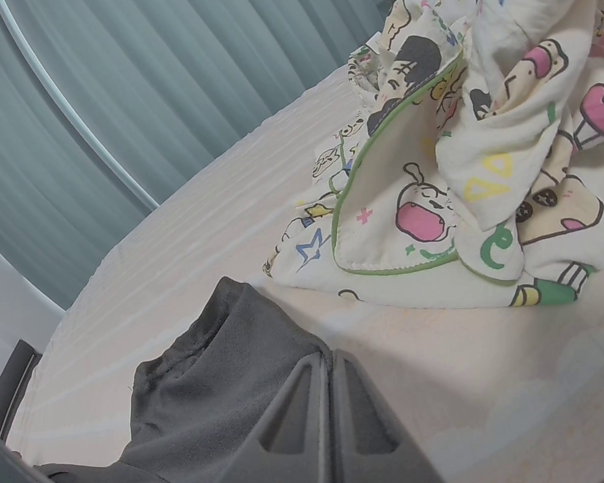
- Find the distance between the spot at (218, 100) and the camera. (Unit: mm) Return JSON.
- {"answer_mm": 1134}
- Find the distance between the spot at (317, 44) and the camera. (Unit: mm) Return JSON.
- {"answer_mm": 1039}
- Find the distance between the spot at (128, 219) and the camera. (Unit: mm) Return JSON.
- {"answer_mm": 1432}
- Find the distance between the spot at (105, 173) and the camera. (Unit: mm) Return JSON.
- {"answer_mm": 1244}
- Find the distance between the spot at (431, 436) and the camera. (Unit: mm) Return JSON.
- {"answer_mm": 71}
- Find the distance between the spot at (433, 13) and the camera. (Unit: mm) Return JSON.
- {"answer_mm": 76}
